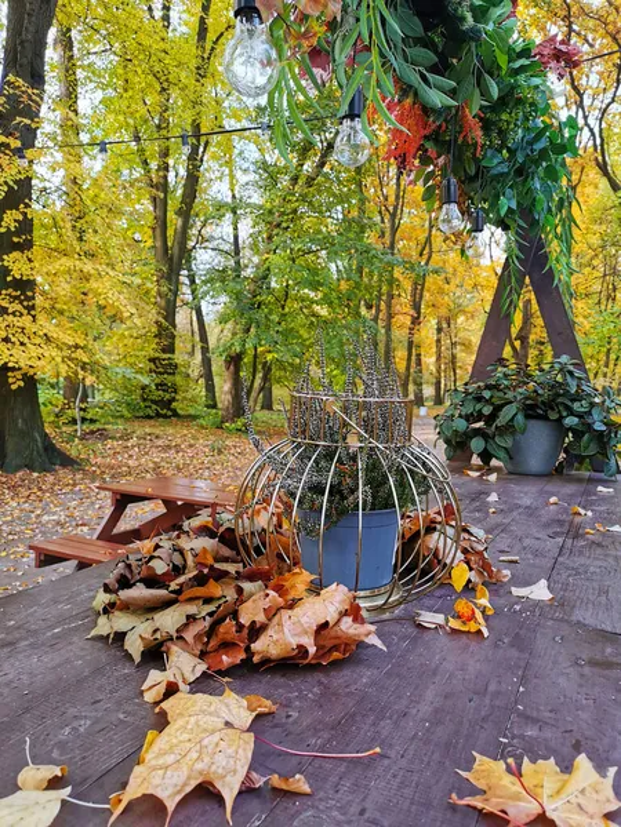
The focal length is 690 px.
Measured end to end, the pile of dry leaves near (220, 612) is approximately 32.8 cm.
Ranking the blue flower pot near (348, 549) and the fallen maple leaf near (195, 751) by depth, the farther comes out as the blue flower pot.
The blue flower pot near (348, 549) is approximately 12.4 cm in width.
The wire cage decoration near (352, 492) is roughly 33.0 cm across.
